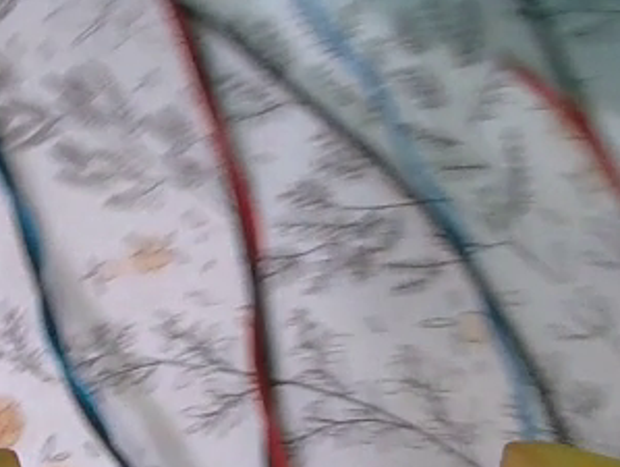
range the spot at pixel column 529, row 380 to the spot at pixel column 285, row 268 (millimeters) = 76
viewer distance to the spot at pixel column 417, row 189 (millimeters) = 239
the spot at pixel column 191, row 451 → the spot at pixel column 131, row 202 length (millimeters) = 75
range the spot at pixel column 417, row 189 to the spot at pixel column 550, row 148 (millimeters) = 40
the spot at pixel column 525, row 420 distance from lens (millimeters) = 236
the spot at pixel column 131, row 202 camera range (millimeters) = 241
